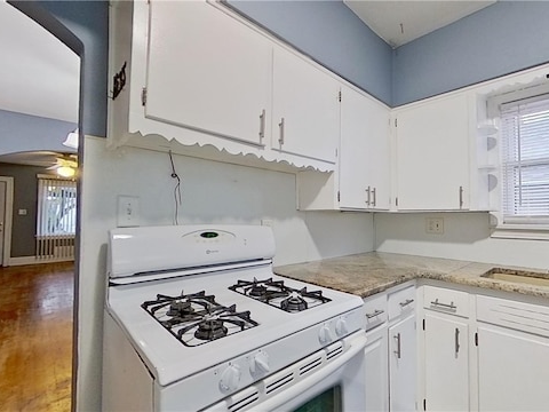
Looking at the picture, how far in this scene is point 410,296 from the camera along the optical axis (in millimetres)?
1620

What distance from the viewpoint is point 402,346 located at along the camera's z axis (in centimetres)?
154

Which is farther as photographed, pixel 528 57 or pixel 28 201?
pixel 28 201

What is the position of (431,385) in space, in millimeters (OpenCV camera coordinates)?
(856, 971, 1611)

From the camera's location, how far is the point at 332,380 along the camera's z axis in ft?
3.30

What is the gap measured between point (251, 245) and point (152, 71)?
85 cm

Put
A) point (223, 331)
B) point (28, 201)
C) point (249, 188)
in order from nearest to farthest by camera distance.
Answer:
1. point (223, 331)
2. point (249, 188)
3. point (28, 201)

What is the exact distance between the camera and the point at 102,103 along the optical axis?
1.24 metres

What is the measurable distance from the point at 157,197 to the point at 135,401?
2.65 feet

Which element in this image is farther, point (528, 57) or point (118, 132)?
point (528, 57)

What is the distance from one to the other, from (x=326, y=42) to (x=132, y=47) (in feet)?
3.91

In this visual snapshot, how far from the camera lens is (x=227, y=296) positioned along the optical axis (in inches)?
48.9

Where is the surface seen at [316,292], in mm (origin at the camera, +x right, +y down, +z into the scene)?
(171, 350, 1223)

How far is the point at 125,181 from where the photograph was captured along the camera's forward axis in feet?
4.23

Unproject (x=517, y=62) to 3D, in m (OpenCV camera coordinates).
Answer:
(1.47, -0.87, 1.77)

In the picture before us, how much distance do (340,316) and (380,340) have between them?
0.49 meters

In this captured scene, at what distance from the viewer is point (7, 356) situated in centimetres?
265

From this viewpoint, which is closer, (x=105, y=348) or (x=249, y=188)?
(x=105, y=348)

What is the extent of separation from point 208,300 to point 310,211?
1009 millimetres

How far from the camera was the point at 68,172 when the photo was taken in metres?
5.19

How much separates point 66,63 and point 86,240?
2.12m

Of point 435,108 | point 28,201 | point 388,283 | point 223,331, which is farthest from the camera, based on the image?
point 28,201

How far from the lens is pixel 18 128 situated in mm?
3728
